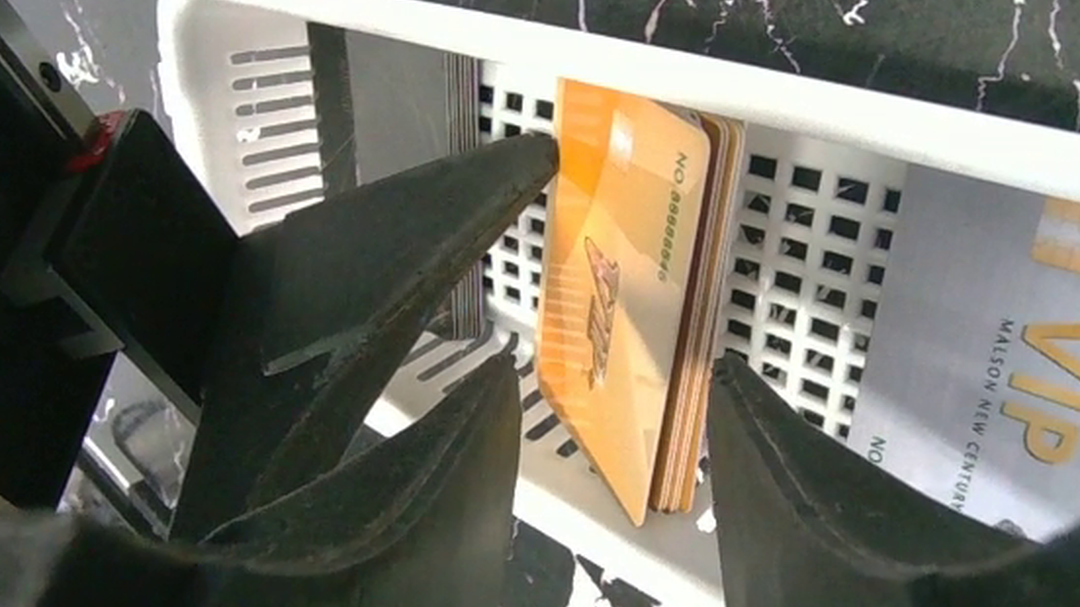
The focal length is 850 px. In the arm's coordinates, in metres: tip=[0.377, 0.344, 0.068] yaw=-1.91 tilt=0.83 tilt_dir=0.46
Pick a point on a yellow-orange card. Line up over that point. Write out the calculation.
Yellow-orange card: at (629, 190)
Going straight down, the gripper lands at: (676, 329)
Gap right in the image ≈ -0.016 m
Gap up in the image ≈ 0.024 m
Image right, in the arm's axes = (cos(yaw), sin(yaw)) = (cos(-1.91), sin(-1.91)) = (-0.333, -0.943)
Image up, in the arm's axes = (-sin(yaw), cos(yaw)) = (0.943, -0.333)
Move = gap right × image right + gap up × image up = -0.016 × (-0.333, -0.943) + 0.024 × (0.943, -0.333) = (0.028, 0.007) m
Target = tip + move = (0.377, 0.344) + (0.028, 0.007) = (0.405, 0.351) m
Distance to move = √(0.028² + 0.007²) = 0.029 m
Lined up to begin with (within 0.02 m)? 0.029 ≥ 0.02, so no
